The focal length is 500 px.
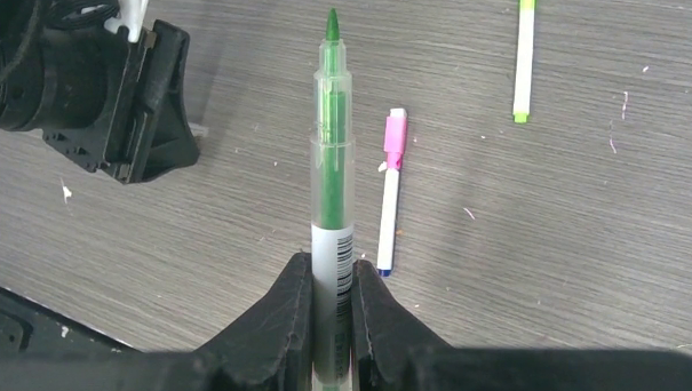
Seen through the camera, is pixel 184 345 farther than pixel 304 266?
Yes

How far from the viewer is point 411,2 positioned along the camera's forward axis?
351 millimetres

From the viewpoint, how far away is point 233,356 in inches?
3.01

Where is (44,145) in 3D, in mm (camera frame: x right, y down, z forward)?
(-268, -44, 435)

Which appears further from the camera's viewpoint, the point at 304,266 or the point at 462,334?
the point at 462,334

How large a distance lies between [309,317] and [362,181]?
238 millimetres

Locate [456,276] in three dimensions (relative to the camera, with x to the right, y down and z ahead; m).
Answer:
(0.073, 0.053, 0.323)

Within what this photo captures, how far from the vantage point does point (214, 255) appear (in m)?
0.375

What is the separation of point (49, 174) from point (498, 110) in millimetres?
376

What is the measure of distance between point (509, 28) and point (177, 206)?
0.902 feet

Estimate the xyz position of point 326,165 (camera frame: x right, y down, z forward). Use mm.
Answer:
(-4, -6, 105)

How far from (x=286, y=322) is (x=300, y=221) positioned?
0.873 ft

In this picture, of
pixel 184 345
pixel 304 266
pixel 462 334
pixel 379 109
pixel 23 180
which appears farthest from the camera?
pixel 23 180

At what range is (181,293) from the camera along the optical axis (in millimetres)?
381

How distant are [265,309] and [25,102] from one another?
0.686ft

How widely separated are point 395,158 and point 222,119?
0.143 m

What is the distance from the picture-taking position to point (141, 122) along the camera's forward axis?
29.5cm

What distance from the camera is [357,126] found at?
1.157 feet

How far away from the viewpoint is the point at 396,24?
35.2 centimetres

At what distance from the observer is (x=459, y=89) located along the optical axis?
33.5 cm

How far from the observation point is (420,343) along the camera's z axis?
0.083m

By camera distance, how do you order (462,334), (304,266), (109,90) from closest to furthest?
(304,266)
(109,90)
(462,334)

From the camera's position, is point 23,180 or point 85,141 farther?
point 23,180
